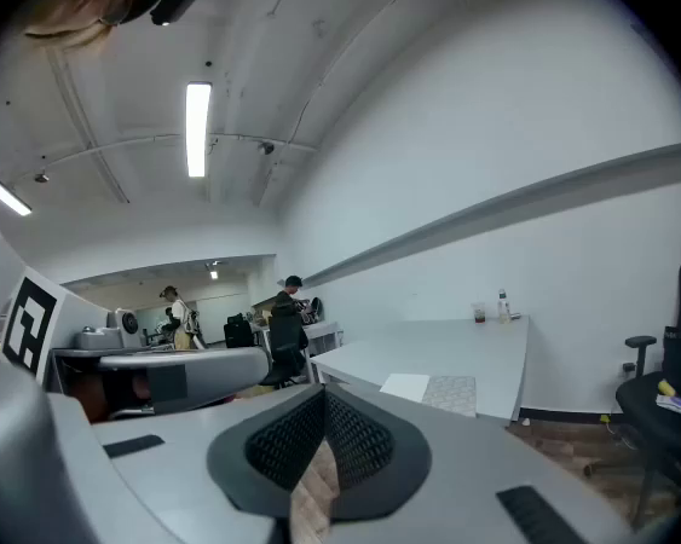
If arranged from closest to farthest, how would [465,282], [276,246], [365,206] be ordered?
[465,282], [365,206], [276,246]

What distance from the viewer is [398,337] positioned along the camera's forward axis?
1.150 m

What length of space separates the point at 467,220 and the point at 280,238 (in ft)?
10.285

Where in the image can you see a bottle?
[503, 305]

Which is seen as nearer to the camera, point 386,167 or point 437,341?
point 437,341

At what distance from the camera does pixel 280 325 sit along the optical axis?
202.1 cm

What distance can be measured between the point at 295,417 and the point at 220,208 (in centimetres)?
378.8

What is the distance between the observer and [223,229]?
2881 millimetres

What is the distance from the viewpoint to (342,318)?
2.446 metres

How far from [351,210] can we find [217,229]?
7.969 feet

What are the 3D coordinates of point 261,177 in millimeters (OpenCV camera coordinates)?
(-1298, -1641, 2819)

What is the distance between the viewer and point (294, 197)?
297.1cm

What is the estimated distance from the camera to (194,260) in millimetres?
2477

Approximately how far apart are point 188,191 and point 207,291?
3.680 m

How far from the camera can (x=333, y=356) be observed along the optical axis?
3.365 feet

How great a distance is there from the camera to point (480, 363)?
549mm

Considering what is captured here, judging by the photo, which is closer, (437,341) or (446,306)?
(437,341)

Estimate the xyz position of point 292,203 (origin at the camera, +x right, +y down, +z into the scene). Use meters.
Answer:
(-0.822, -1.198, 3.057)
